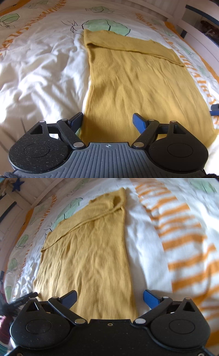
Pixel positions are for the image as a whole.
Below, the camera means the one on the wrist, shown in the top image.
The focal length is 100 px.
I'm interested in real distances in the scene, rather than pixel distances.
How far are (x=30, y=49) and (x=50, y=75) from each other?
13.5cm

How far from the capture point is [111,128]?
0.133 meters

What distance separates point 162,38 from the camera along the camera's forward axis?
0.520 meters

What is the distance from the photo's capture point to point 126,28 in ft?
1.424

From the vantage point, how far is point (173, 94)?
20.3 cm

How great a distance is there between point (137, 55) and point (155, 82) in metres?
0.106

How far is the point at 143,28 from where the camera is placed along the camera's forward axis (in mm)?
528

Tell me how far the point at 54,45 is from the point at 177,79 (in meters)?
0.364

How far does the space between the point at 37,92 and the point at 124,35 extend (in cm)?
38.2

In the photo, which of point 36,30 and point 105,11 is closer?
point 36,30

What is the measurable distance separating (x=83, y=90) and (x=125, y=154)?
0.133m

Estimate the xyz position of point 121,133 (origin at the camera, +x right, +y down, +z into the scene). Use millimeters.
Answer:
(19, 56, 131)

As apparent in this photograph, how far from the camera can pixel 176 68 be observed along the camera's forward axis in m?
0.302

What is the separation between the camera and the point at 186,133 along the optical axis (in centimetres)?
6.3

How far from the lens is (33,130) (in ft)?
0.234

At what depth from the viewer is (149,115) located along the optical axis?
157 millimetres

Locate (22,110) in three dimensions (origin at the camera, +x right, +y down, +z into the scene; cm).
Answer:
(-12.0, 2.6, 10.5)

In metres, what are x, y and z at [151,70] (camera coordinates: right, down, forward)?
(0.117, -0.056, 0.248)

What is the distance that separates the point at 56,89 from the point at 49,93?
1.5 cm

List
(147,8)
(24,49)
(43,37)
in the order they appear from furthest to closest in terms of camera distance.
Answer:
(147,8), (43,37), (24,49)

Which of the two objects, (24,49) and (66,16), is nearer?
(24,49)

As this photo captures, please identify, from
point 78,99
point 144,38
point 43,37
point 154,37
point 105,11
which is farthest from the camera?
point 105,11

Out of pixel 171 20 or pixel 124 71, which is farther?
pixel 171 20
